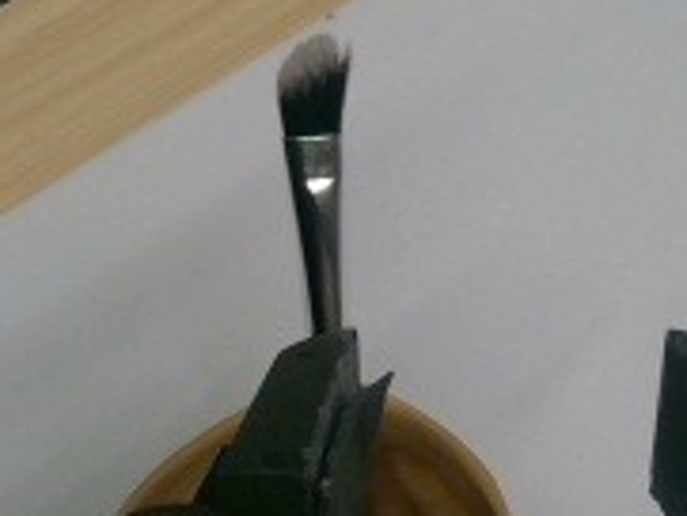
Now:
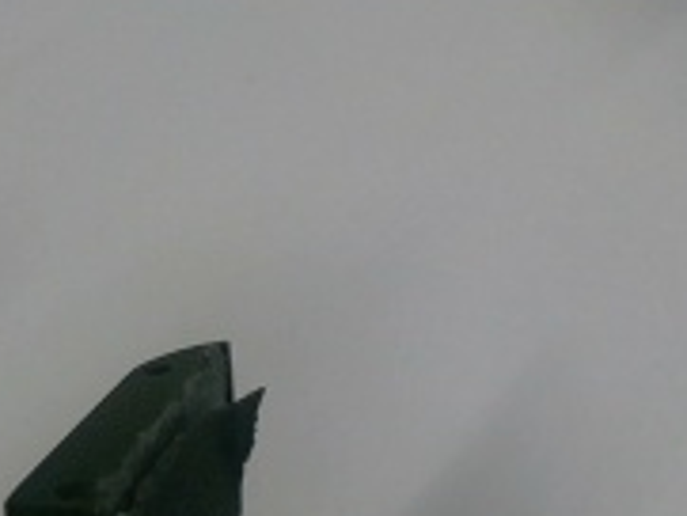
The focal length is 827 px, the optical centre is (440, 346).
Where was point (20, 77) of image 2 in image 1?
[577, 360]
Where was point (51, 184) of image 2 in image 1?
[626, 498]
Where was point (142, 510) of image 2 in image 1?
on the gripper
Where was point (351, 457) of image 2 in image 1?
out of view
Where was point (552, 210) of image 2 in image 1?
out of view
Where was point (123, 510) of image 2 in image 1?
on the gripper
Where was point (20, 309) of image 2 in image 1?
out of view
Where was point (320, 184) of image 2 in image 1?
out of view
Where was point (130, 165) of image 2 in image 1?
out of view
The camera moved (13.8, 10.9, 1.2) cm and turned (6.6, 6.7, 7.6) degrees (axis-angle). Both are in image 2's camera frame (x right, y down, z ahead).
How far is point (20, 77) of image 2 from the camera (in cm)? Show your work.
Same point in image 1: (577, 360)
Lens distortion: small
Corrected for the turn = (577, 360) rotated by (-6.6, -6.7, -7.6) degrees = (487, 443)
Parallax in x = 487 - 20 = 467 px
Pixels from centre = 487 - 440 = 47 px
Depth = (focal length * move right - pixels from centre * move ahead) / parallax = (827 * 13.8 - 47 * 1.2) / 467 = (11412.6 - 56.4) / 467 = 11356.2 / 467 = 24.3 cm
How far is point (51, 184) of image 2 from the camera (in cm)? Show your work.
Same point in image 1: (626, 498)
Lens distortion: small
Corrected for the turn = (626, 498) rotated by (-6.6, -6.7, -7.6) degrees = (555, 575)
Parallax in x = 555 - 51 = 504 px
Pixels from centre = 555 - 440 = 115 px
Depth = (focal length * move right - pixels from centre * move ahead) / parallax = (827 * 13.8 - 115 * 1.2) / 504 = (11412.6 - 138) / 504 = 11274.6 / 504 = 22.4 cm
